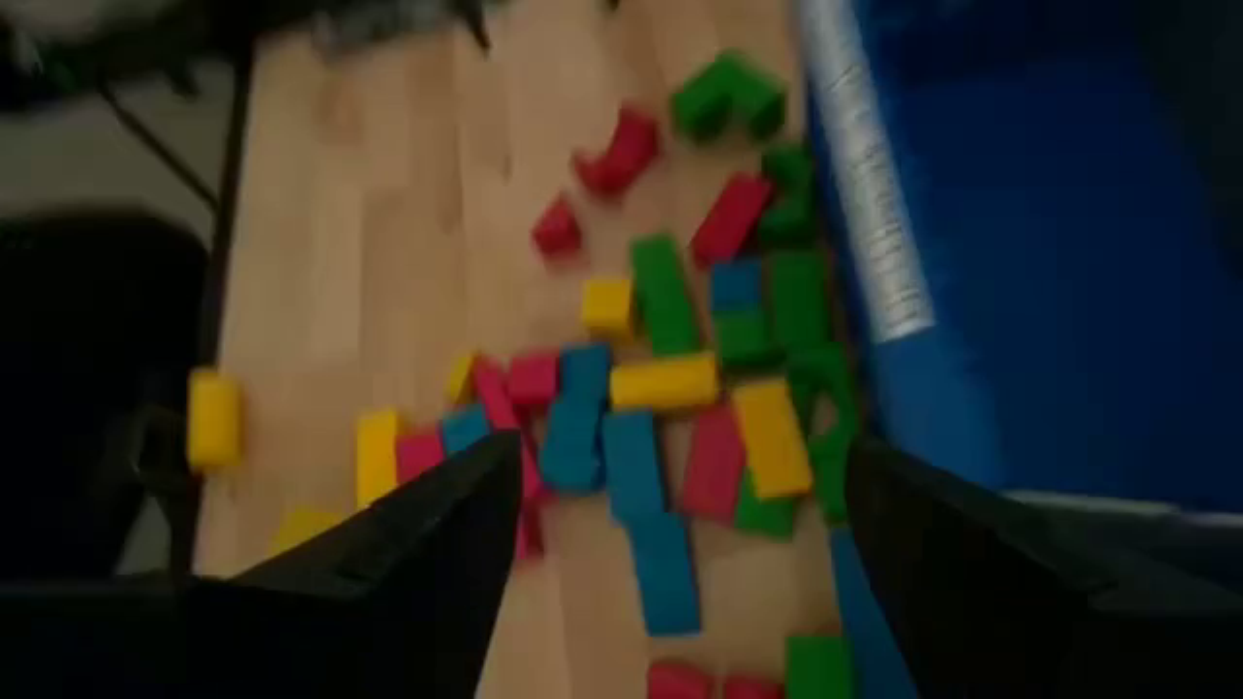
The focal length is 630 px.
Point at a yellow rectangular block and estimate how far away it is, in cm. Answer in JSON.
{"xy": [214, 410], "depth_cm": 42.7}
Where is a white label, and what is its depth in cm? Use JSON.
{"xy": [874, 204], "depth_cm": 18.6}
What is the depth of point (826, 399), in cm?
34.8
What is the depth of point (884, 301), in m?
0.176
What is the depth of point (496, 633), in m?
0.357
